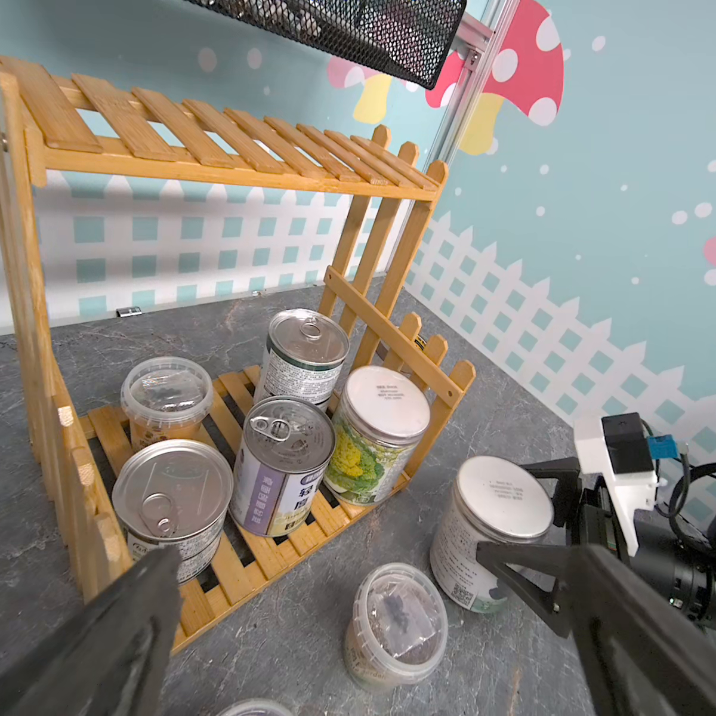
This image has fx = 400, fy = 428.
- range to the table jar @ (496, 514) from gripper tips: 10.7 inches
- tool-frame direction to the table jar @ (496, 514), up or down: down
